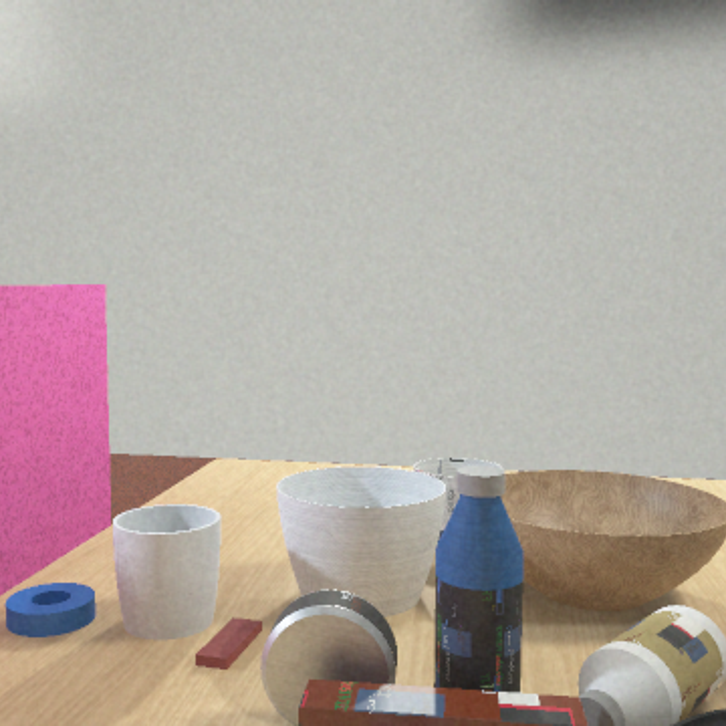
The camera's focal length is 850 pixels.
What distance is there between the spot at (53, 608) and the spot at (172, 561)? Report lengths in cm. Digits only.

11.5

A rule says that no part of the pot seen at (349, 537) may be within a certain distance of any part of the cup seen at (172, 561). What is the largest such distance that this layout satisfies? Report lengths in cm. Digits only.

5.5

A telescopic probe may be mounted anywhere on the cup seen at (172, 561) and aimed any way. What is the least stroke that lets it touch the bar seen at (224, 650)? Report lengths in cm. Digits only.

1.8

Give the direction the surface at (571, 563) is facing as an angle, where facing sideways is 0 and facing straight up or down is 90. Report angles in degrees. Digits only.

30

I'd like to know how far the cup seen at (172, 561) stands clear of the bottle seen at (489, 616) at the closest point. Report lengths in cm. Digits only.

21.2

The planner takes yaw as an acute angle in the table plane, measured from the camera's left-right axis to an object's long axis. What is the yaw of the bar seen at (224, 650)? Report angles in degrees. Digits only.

76

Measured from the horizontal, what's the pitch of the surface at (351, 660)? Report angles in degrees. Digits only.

90

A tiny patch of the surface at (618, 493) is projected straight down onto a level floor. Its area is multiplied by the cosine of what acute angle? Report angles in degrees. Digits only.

68

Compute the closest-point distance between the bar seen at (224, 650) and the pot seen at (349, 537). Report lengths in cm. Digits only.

5.6

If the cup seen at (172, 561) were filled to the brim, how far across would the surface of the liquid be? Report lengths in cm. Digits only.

8.1

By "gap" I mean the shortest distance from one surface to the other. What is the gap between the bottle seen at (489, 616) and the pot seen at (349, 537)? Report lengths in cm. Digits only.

13.1

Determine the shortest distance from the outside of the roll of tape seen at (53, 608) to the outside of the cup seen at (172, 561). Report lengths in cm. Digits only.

2.4

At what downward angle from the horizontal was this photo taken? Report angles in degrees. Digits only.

6

